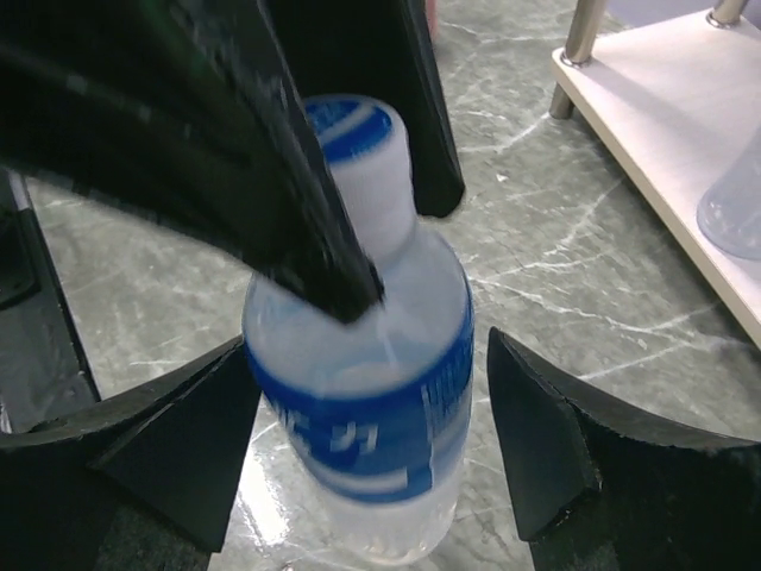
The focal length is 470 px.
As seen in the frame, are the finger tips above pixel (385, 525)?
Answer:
Yes.
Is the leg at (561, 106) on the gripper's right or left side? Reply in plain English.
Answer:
Right!
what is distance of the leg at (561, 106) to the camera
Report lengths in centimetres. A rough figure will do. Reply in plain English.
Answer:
Approximately 49 centimetres.
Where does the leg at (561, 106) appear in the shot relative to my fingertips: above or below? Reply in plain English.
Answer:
The leg at (561, 106) appears above the fingertips in the shot.
